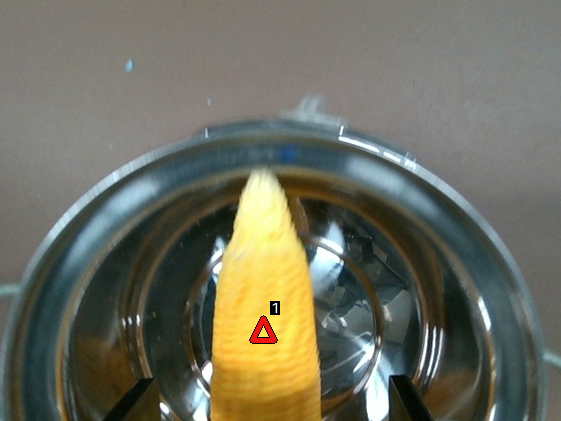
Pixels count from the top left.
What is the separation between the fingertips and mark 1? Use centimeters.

2.6 cm

